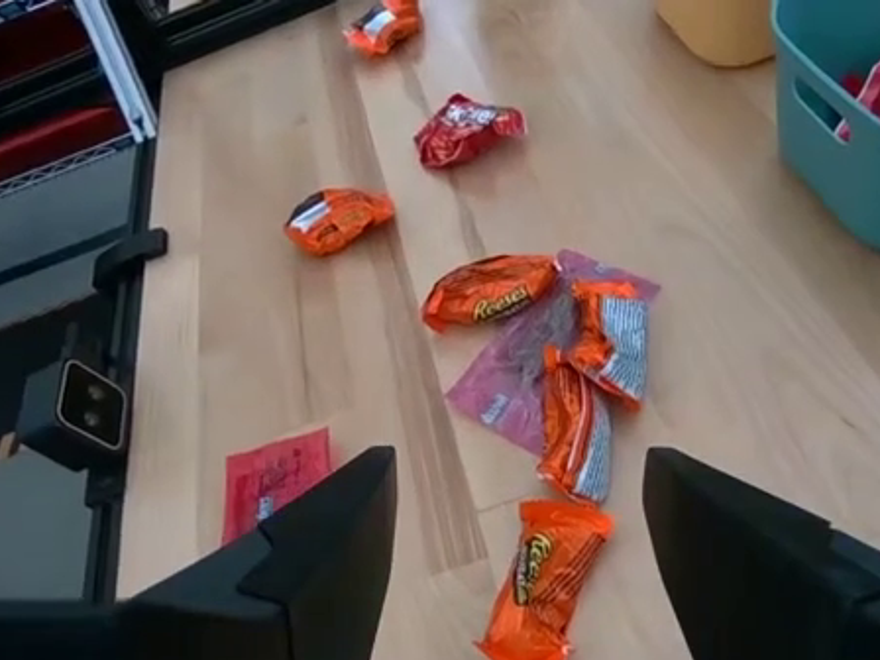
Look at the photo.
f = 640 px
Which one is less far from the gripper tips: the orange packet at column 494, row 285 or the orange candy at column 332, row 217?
The orange packet.

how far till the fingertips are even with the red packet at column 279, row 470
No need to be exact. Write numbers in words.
Nineteen centimetres.

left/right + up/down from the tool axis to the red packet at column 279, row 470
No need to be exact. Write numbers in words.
Left by eleven centimetres, down by eleven centimetres.

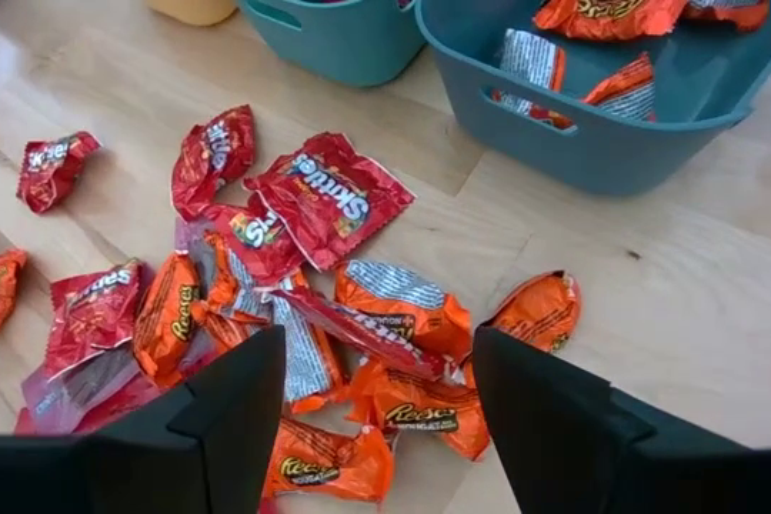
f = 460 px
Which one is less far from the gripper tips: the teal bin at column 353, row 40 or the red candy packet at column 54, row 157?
The teal bin.

